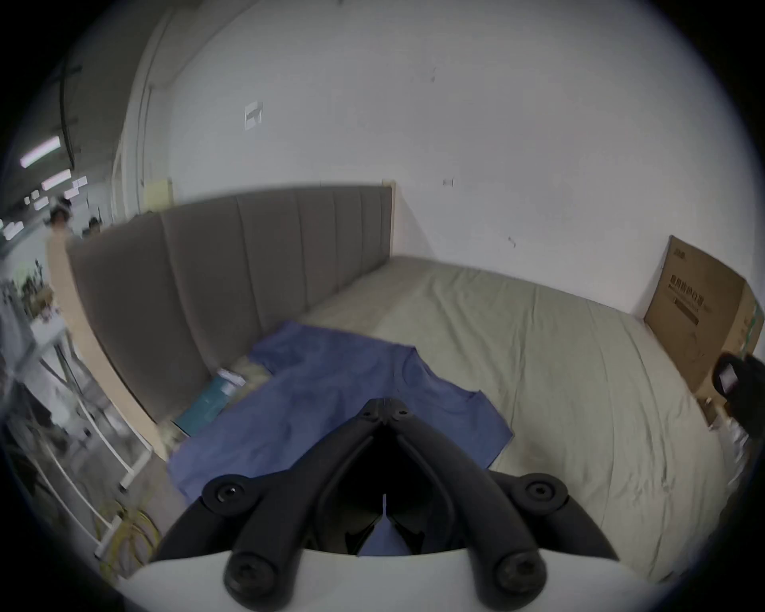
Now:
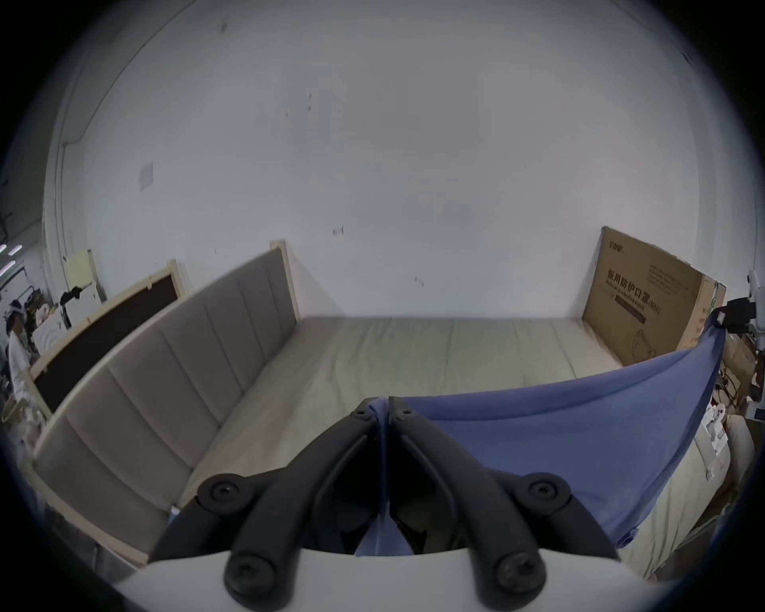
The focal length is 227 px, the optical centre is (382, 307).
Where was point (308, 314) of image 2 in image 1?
[400, 252]
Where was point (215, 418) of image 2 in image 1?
[306, 299]
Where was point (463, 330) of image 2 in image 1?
[544, 293]
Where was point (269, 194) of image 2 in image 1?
[388, 137]
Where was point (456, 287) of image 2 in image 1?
[543, 254]
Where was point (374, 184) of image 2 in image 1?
[487, 147]
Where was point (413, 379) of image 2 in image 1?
[505, 311]
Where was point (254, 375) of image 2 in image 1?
[349, 280]
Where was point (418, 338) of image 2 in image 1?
[506, 287]
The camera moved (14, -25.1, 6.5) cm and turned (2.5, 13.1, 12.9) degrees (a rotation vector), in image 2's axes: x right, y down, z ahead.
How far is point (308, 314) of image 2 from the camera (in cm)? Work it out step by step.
Match in image 1: (400, 252)
Lens distortion: small
Corrected for the turn = (400, 252) rotated by (-2.5, -13.1, -12.9) degrees = (337, 265)
Shift in y = 265 − 314 = -49 px
Pixels from centre = 265 − 307 = -42 px
Depth = (focal length × move down − pixels from centre × move ahead) / shift = (227 × (-25.1) − (-42) × 6.5) / (-49) = (-5697.7 − (-273)) / (-49) = -5424.7 / (-49) = 110.7 cm
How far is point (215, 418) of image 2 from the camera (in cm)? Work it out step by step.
Match in image 1: (306, 299)
Lens distortion: too large to triangulate
Depth by eye ≈ 48.5 cm
